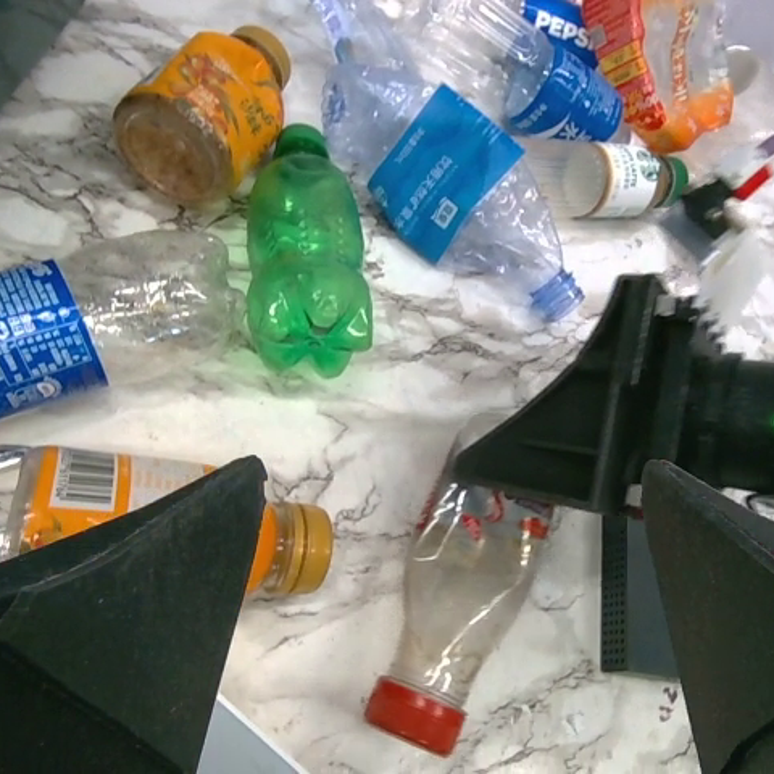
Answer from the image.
If a vertical line swept across the image from right to left, which would it hit last: the crushed bottle at (x=478, y=544) or the orange-banded bottle at (x=68, y=491)? the orange-banded bottle
Which way, right or left in the camera view, would the crushed bottle at (x=478, y=544) need to slide to close the horizontal gap with the orange-banded bottle at (x=68, y=491)? left
